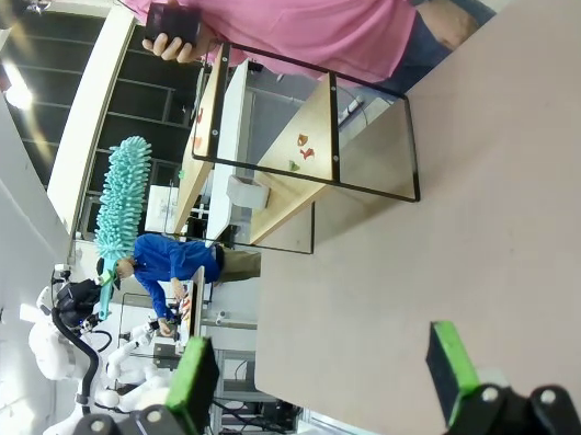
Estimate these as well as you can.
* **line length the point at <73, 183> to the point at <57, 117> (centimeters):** 98
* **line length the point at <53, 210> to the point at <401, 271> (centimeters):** 432
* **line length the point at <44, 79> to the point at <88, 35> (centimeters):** 92
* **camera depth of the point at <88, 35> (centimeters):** 492
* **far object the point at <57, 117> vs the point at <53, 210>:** point at <57, 117>
